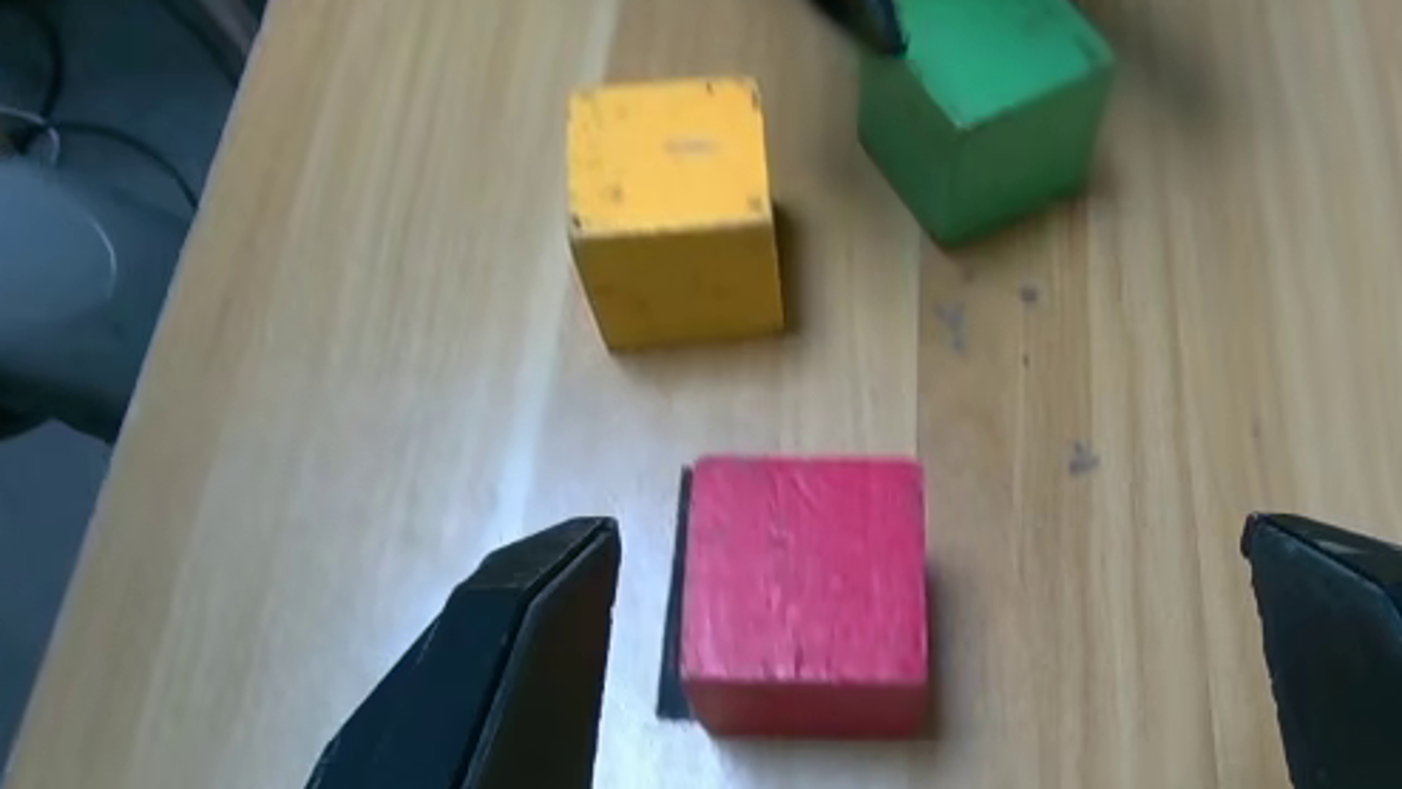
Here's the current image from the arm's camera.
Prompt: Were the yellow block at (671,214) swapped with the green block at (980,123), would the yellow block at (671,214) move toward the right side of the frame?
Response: Yes

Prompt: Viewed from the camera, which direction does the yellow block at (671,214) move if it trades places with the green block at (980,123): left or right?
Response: Right

